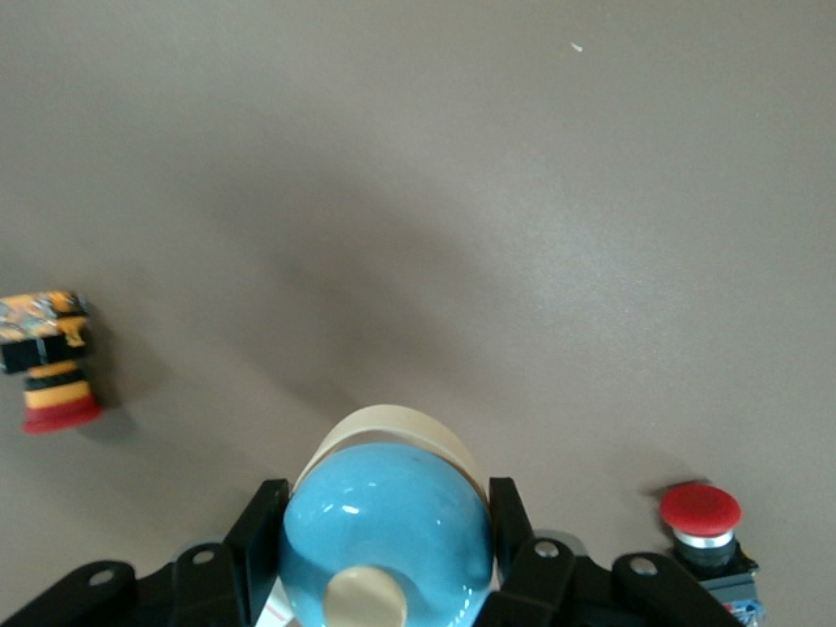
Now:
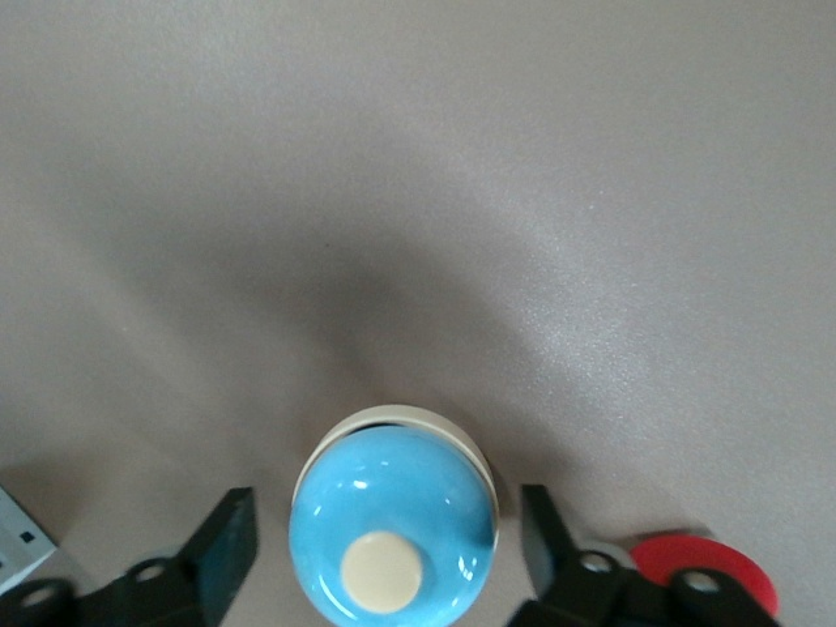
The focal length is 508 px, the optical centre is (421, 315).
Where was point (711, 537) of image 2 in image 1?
[708, 483]
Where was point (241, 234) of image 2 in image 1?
[432, 349]
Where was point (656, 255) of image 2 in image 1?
[665, 337]
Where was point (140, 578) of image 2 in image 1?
on the gripper
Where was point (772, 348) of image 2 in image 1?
[735, 380]
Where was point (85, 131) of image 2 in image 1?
[339, 302]
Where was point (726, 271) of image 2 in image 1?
[706, 341]
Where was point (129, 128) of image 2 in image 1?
[364, 298]
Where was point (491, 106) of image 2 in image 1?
[566, 266]
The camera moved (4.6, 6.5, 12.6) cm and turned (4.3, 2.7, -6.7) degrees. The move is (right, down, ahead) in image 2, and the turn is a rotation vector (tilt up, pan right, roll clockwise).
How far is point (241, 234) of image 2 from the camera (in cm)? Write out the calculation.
Match in image 1: (432, 349)
Lens distortion: small
With the camera's turn undone = (432, 349) rotated by (-4.3, -2.7, 6.7) degrees = (402, 387)
Shift in x = 402 - 241 = 161 px
Pixels from centre = 402 - 421 = -19 px
Depth = (focal length * move right - pixels from centre * move ahead) / shift = (508 * 4.6 - (-19) * 12.6) / 161 = (2336.8 - (-239.4)) / 161 = 2576.2 / 161 = 16.0 cm
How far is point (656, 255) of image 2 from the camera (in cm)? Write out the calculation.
Match in image 1: (665, 337)
Lens distortion: small
With the camera's turn undone = (665, 337) rotated by (-4.3, -2.7, 6.7) degrees = (632, 401)
Shift in y = 401 - 255 = 146 px
Pixels from centre = 401 - 315 = 86 px
Depth = (focal length * move down - pixels from centre * move ahead) / shift = (508 * 6.5 - 86 * 12.6) / 146 = (3302 - 1083.6) / 146 = 2218.4 / 146 = 15.2 cm
